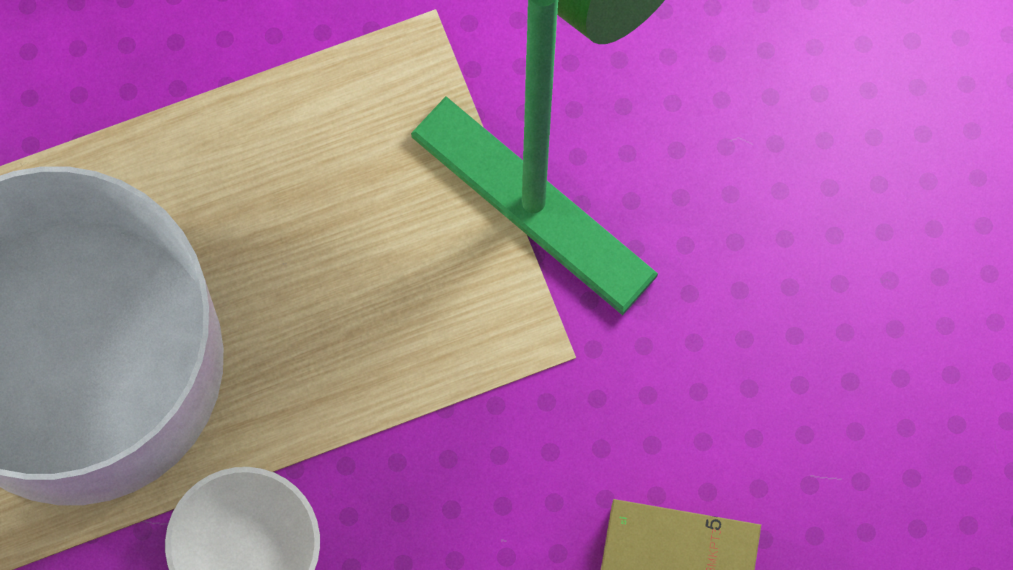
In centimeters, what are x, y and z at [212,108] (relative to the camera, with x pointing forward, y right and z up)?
(144.6, -17.0, 10.2)

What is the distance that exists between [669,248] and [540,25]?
326 millimetres

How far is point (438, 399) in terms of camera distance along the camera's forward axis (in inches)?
55.25

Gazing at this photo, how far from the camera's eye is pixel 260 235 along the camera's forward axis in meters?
1.43

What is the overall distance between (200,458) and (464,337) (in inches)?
6.40

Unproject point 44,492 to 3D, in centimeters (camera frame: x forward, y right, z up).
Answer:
(134.2, -24.8, -11.2)

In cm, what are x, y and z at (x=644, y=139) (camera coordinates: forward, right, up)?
(144.4, 8.0, 8.4)

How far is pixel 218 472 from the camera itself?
136.7 cm

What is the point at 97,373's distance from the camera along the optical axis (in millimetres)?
1402

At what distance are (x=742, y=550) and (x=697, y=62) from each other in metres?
0.29

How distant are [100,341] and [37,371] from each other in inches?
1.52

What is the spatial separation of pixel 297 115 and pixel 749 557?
1.191 feet

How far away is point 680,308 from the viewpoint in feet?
4.66

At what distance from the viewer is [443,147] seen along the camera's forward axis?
4.685ft

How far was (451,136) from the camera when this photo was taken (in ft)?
4.69

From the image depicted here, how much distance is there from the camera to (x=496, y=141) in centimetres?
142.9

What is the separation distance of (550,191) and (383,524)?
21.1 cm

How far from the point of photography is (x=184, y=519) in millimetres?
1370
